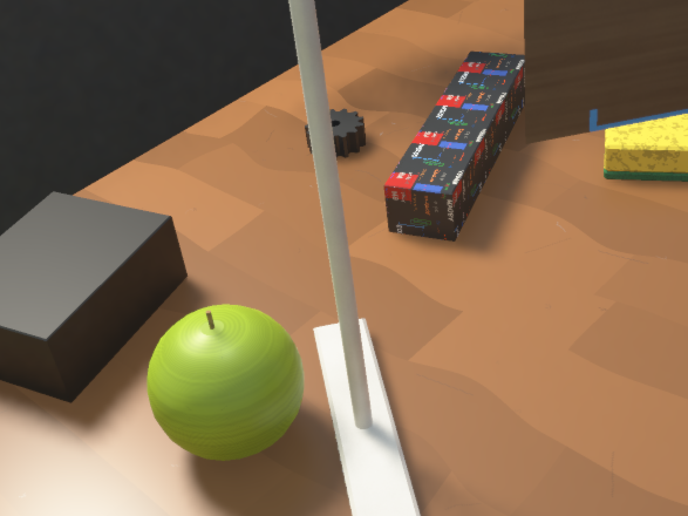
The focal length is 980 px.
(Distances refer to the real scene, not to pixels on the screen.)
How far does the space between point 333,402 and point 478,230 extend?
179 mm

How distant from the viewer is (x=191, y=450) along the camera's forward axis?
0.473 m

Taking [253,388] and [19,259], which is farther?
[19,259]

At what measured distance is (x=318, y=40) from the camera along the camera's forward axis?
363 mm

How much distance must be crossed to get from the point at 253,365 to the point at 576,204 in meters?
0.276

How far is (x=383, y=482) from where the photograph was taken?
1.508 feet

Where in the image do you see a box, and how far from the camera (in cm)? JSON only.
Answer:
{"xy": [456, 148], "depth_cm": 63.8}

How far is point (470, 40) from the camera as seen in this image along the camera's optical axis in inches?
33.24

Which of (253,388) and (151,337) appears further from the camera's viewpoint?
(151,337)

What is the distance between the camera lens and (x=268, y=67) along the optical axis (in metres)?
1.165

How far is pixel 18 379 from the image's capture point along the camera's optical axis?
0.553 metres

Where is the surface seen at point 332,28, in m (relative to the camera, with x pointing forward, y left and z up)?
(1.223, 0.015, 0.287)

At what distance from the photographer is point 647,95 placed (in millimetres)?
391

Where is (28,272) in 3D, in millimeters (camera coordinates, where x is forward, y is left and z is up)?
(564, 182, -8)

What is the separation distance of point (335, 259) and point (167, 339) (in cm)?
10.5

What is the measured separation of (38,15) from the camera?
0.917 m

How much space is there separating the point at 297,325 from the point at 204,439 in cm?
12.8
